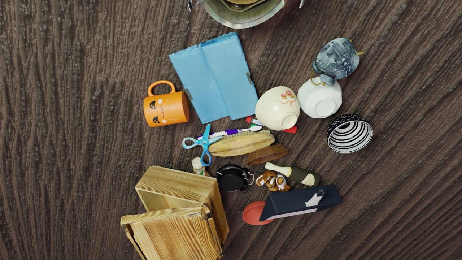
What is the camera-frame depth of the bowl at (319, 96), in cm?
85.4
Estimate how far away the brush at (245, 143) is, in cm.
94.8
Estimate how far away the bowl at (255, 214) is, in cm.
117.7
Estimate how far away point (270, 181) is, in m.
1.02
